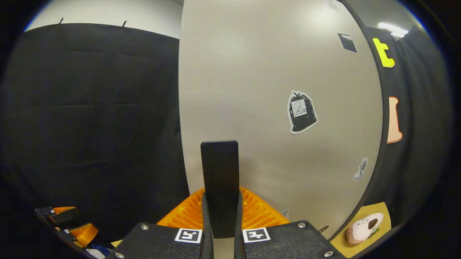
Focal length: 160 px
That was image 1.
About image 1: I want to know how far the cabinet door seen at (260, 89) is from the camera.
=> 7.3 inches
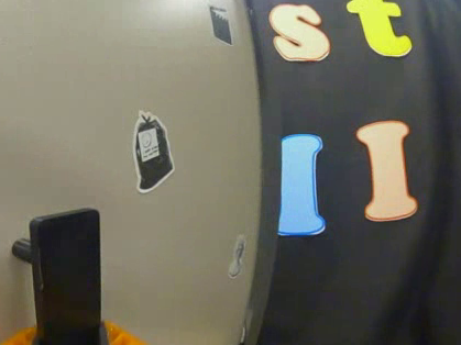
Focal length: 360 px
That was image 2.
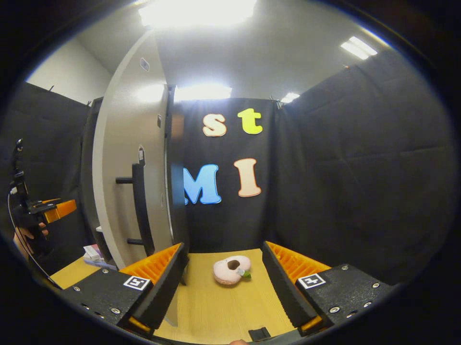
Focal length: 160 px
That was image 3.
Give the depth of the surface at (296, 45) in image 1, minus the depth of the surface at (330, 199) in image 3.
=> -17.7 inches
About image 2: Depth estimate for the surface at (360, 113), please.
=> 32.6 inches
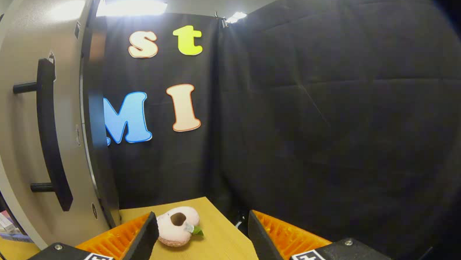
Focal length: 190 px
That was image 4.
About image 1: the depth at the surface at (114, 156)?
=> 25.5 inches
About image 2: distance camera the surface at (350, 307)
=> 32.0 inches
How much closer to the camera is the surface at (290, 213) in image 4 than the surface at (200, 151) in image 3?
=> 11.7 inches
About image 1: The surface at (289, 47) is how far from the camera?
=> 6.5 inches
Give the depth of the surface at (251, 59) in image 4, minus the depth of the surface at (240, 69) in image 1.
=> 26.8 inches
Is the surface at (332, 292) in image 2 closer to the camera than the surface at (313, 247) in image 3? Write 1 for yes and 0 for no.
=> 0
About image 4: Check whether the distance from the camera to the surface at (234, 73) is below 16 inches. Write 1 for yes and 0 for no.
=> 0
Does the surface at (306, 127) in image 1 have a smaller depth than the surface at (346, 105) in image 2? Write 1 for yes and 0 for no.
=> 1
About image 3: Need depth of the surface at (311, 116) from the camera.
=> 30.1 inches
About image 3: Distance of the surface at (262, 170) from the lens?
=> 39.2 inches
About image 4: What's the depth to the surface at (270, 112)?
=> 31.4 inches
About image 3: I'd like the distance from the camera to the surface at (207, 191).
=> 36.8 inches
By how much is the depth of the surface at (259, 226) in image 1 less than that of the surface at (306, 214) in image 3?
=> 25.5 inches
